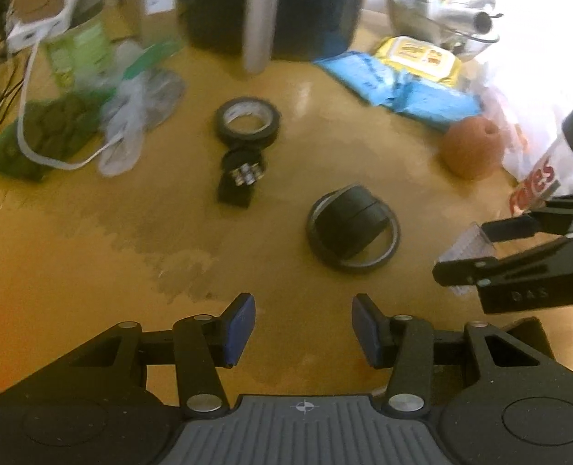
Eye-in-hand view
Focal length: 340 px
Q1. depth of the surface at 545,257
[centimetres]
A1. 15

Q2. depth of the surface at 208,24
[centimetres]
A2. 40

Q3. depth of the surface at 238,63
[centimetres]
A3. 43

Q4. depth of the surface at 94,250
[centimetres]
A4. 28

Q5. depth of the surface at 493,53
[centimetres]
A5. 42

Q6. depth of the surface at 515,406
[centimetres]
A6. 5

